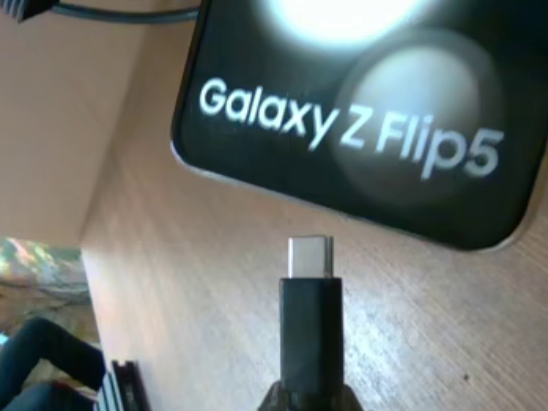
Kindly provide the distance between the surface at (414, 123) and the surface at (219, 46). Measure in centimetres. I get 4.3 cm.
Do you think the surface at (74, 408) or the surface at (462, 82) is closer to the camera? The closer one is the surface at (462, 82).
Depth of the surface at (219, 46) from the viewer? Measure in centimetres. About 10.2 cm from the camera.
what depth is the surface at (230, 326) at
Measure in centimetres. 35.6 cm.
Which of the surface at (407, 248) and the surface at (474, 93) is at the front, depth-wise? It looks like the surface at (474, 93) is nearer.
Camera-to-surface at (414, 123) range? Measure in centimetres. Roughly 8.0 cm from the viewpoint.
